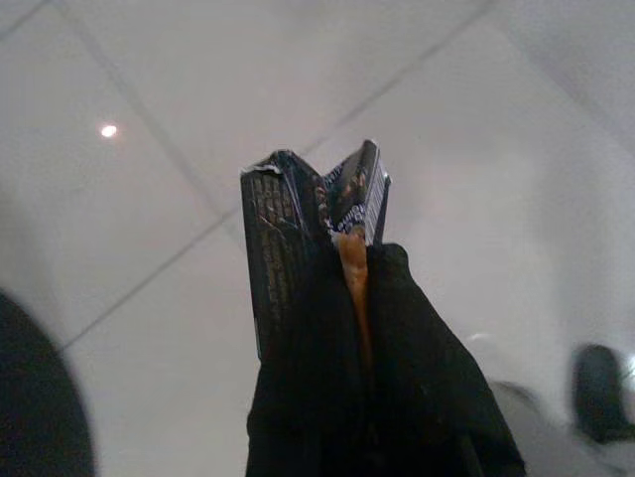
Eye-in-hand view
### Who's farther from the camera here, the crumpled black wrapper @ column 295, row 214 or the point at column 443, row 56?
point at column 443, row 56

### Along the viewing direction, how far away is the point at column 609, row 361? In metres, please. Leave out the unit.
0.556

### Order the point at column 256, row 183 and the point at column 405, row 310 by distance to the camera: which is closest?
point at column 405, row 310

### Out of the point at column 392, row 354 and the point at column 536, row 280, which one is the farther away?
point at column 536, row 280

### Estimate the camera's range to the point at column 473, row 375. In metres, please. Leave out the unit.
0.063

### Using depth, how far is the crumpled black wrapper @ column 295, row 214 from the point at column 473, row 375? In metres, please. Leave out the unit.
0.071

